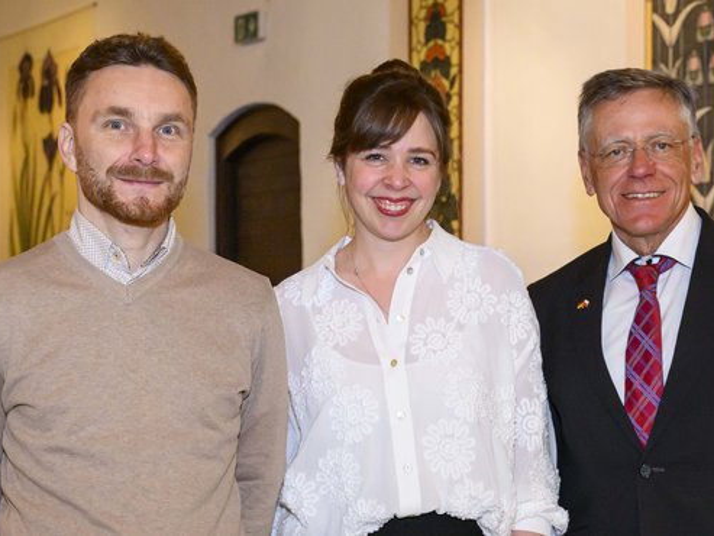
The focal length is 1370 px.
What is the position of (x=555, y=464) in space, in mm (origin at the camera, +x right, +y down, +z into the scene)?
(372, 369, 2554)

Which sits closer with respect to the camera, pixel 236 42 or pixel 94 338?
pixel 94 338

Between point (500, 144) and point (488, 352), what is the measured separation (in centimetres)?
442

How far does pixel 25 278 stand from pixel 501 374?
82 centimetres

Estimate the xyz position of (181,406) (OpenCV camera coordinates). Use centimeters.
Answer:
(-28, 22, 224)

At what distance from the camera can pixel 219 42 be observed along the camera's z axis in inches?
361

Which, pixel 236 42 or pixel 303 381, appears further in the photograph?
pixel 236 42

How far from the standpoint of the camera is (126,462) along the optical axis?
7.21ft

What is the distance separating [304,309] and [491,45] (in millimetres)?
4550

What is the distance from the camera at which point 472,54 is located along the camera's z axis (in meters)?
6.91

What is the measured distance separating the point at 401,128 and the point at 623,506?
77cm

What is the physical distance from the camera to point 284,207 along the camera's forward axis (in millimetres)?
8841

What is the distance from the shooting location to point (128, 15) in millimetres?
10346

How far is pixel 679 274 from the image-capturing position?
98.3 inches

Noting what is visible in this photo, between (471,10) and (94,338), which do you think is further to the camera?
(471,10)

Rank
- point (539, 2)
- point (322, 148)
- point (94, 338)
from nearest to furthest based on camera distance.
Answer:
point (94, 338) < point (539, 2) < point (322, 148)

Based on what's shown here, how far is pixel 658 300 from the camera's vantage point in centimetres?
248

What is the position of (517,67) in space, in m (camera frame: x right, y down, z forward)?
(0.78, -0.98, 6.63)

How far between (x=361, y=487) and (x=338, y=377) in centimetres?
19

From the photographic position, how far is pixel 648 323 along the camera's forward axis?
96.1 inches

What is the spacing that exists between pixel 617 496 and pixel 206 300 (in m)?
0.79

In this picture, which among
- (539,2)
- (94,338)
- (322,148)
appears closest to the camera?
(94,338)

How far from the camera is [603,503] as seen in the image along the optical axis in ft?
7.91
